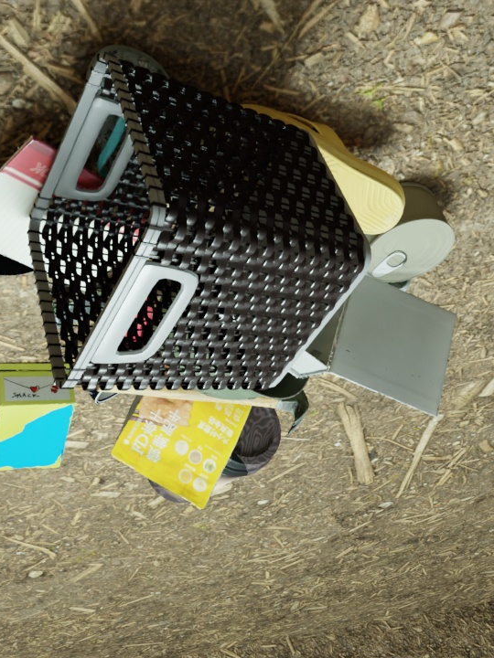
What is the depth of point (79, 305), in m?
1.147
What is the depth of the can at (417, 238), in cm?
116.0
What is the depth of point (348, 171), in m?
0.962
